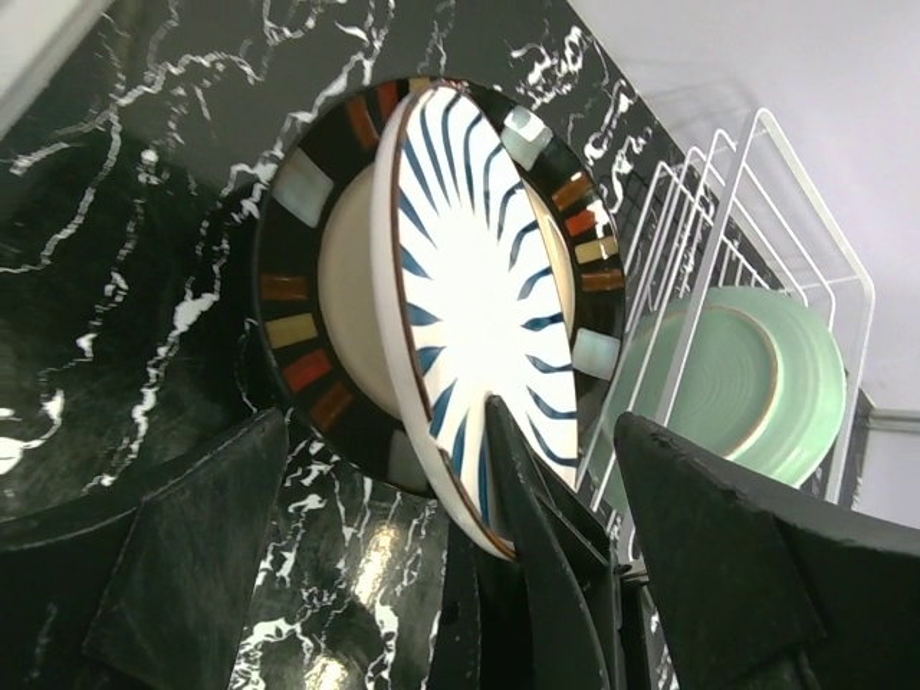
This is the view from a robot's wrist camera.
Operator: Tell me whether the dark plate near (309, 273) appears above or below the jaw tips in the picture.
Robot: Above.
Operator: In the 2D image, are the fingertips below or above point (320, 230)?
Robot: Below.
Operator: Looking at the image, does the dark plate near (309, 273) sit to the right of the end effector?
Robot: No
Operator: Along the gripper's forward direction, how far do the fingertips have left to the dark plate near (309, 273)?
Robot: Approx. 11.4 cm.
